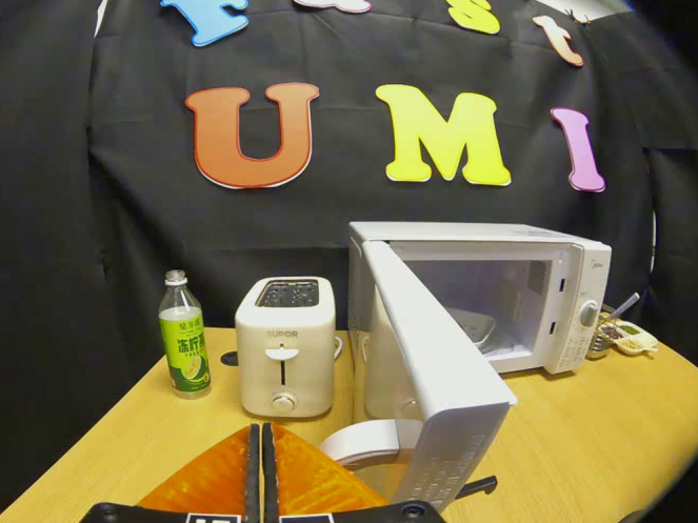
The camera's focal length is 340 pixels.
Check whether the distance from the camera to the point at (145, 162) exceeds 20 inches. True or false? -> True.
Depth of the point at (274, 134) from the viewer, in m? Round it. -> Around 0.68 metres.
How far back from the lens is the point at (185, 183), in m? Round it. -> Maybe 0.64 metres.
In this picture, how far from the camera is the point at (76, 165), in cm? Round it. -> I'd estimate 52 centimetres.
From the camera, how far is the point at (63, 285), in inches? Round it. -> 20 inches from the camera.
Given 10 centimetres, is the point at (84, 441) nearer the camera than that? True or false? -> False.
